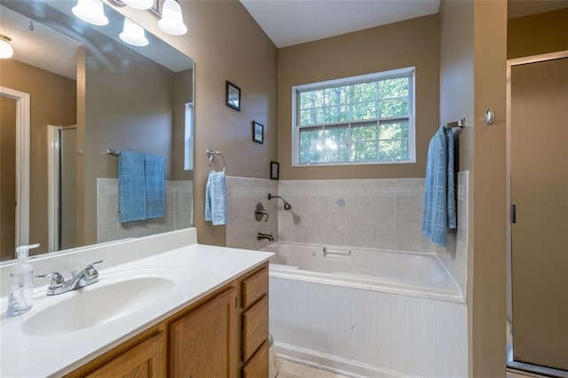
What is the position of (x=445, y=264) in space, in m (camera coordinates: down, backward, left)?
(0.61, -1.95, -1.31)

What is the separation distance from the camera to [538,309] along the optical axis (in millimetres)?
1761

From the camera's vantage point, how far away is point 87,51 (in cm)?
105

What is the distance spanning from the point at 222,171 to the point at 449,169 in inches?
62.5

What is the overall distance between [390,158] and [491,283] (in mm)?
1530

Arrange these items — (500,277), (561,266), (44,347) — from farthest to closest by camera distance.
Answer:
(561,266), (500,277), (44,347)

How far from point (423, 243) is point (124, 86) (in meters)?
2.64

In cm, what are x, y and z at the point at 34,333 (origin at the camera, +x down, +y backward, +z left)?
(39, -66, 68)

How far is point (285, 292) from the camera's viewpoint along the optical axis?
1.76m

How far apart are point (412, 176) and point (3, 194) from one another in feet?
8.89

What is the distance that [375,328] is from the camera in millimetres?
1546

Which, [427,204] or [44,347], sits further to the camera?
[427,204]

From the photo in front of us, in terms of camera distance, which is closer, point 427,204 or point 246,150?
point 427,204

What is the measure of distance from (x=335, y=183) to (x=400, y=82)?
4.10ft

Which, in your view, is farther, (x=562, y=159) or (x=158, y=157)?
(x=562, y=159)

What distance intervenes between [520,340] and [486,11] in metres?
2.21

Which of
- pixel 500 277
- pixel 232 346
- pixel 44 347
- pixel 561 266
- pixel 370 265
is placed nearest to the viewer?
pixel 44 347

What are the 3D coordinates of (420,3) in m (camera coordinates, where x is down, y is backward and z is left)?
(-1.66, -2.16, -1.22)

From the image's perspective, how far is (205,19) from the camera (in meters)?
1.71

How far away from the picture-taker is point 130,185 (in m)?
1.24

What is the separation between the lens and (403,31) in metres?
2.40

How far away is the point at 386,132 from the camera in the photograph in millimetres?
2557

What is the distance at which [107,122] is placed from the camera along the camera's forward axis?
113 cm
